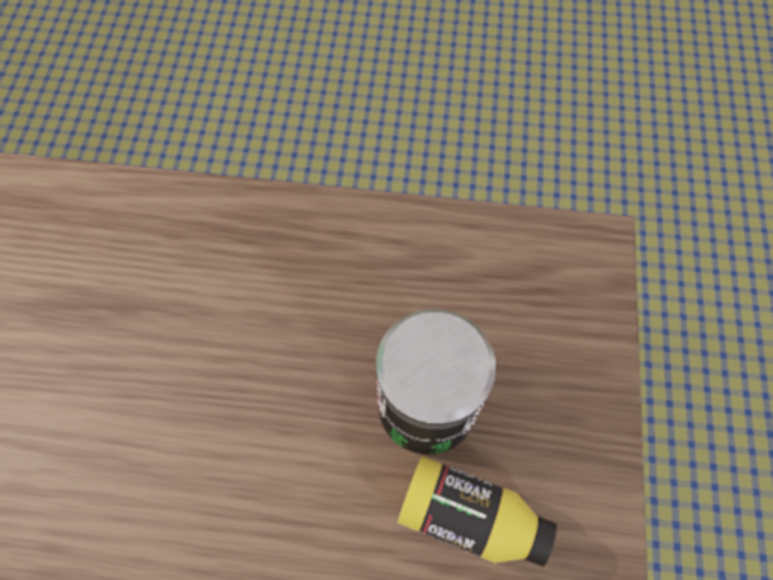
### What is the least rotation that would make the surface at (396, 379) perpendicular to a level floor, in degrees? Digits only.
89

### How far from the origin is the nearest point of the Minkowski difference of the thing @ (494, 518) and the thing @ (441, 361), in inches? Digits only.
0.2

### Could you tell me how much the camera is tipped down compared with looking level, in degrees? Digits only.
66

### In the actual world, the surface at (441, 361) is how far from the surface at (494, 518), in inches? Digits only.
4.4

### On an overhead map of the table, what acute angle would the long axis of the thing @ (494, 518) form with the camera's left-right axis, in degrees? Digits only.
21

